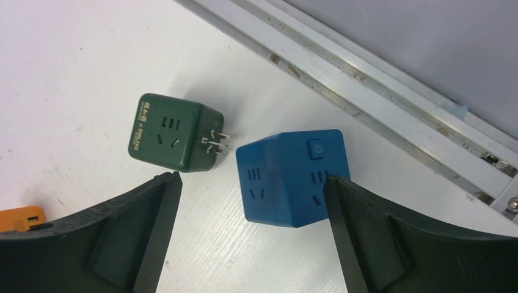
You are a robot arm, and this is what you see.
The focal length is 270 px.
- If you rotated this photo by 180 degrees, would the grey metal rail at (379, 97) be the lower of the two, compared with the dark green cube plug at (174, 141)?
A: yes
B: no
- A
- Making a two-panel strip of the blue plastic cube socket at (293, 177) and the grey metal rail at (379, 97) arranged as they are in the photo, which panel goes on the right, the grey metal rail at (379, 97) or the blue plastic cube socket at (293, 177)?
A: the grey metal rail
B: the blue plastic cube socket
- A
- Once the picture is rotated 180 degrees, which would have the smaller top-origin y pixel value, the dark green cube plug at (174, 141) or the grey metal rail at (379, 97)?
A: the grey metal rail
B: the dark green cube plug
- B
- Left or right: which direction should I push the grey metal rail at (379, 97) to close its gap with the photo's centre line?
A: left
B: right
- A
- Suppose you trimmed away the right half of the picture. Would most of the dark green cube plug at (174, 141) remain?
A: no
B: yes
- B
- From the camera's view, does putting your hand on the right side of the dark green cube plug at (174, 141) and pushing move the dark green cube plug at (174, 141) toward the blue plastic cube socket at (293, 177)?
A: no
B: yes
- A
